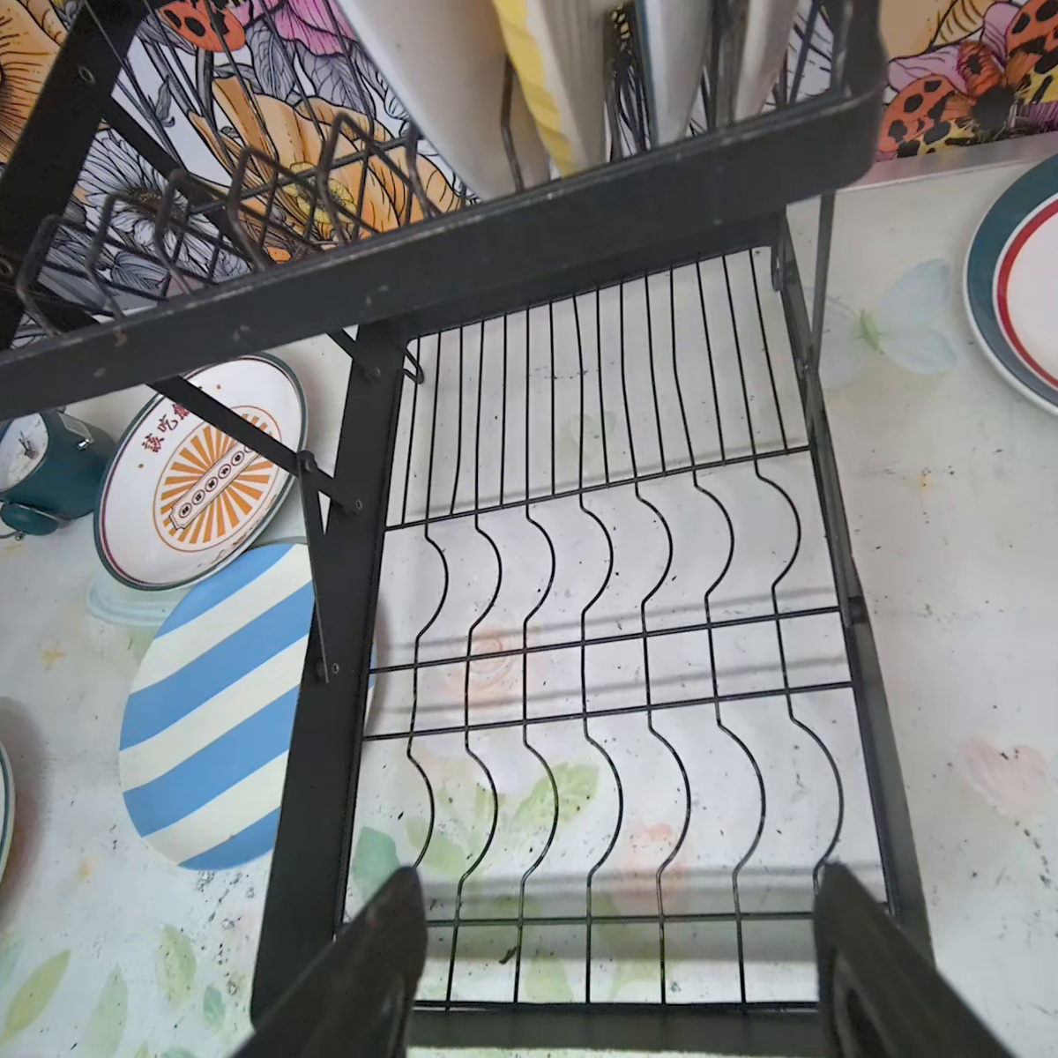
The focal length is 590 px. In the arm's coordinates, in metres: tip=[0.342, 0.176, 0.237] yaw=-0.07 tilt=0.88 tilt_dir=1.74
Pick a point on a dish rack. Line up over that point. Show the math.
Dish rack: at (578, 494)
Going straight down, the gripper lands at: (737, 839)
Offset right in the image ≈ -0.084 m
Offset up in the image ≈ 0.188 m
Image right, in the arm's axes = (cos(yaw), sin(yaw)) = (cos(-0.07), sin(-0.07)) = (0.998, -0.070)
Image up, in the arm's axes = (-sin(yaw), cos(yaw)) = (0.070, 0.998)
Move = offset right · image right + offset up · image up = -0.084 · (0.998, -0.070) + 0.188 · (0.070, 0.998) = (-0.071, 0.194) m
Goal = tip + move = (0.342, 0.176) + (-0.071, 0.194) = (0.271, 0.370) m
Length of the move = √((-0.071)² + 0.194²) = 0.207 m
Lined up already (within 0.02 m)? 0.207 ≥ 0.02, so no
